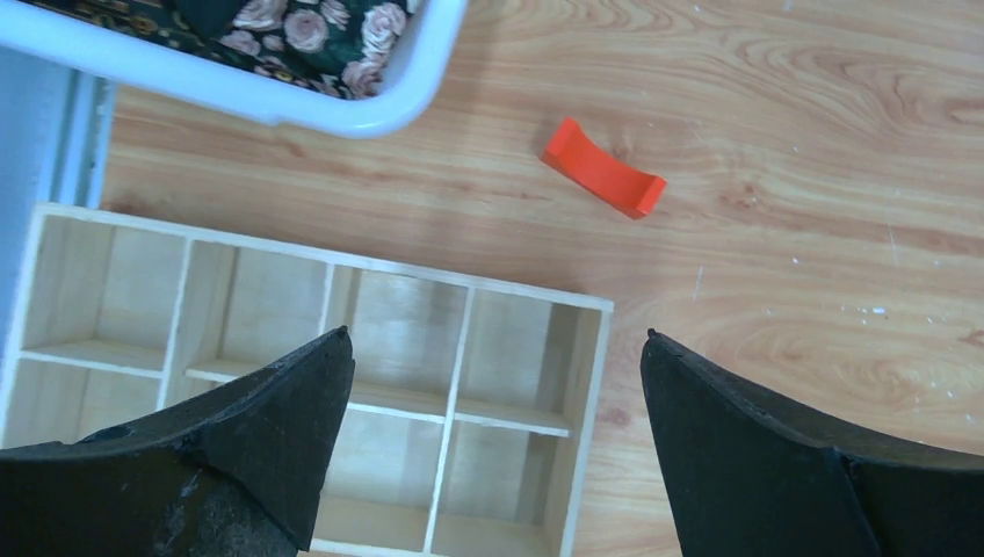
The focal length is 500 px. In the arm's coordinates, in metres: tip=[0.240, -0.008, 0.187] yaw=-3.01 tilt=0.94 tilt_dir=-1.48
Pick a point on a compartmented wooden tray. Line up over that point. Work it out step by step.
Compartmented wooden tray: pixel (453, 395)
Where the gripper would land: (479, 323)
Error right in the image ≈ -0.015 m
Error up in the image ≈ -0.037 m
Image right, in the arm's axes = (cos(yaw), sin(yaw)) = (cos(-3.01), sin(-3.01)) = (-0.991, -0.131)
Image up, in the arm's axes = (-sin(yaw), cos(yaw)) = (0.131, -0.991)
Move = error right * image right + error up * image up = -0.015 * (-0.991, -0.131) + (-0.037) * (0.131, -0.991) = (0.010, 0.039) m
Goal = tip + move = (0.240, -0.008) + (0.010, 0.039) = (0.250, 0.031) m
Length of the move = sqrt(0.010^2 + 0.039^2) = 0.040 m
Lined up before moving (within 0.02 m)? 0.040 >= 0.02, so no
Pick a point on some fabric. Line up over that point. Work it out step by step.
Fabric: pixel (312, 43)
Where the gripper would land: (479, 323)
Error right in the image ≈ -0.101 m
Error up in the image ≈ 0.161 m
Image right, in the arm's axes = (cos(yaw), sin(yaw)) = (cos(-3.01), sin(-3.01)) = (-0.991, -0.131)
Image up, in the arm's axes = (-sin(yaw), cos(yaw)) = (0.131, -0.991)
Move = error right * image right + error up * image up = -0.101 * (-0.991, -0.131) + 0.161 * (0.131, -0.991) = (0.121, -0.146) m
Goal = tip + move = (0.240, -0.008) + (0.121, -0.146) = (0.361, -0.154) m
Length of the move = sqrt(0.121^2 + (-0.146)^2) = 0.190 m
Lined up before moving (within 0.02 m)? 0.190 >= 0.02, so no
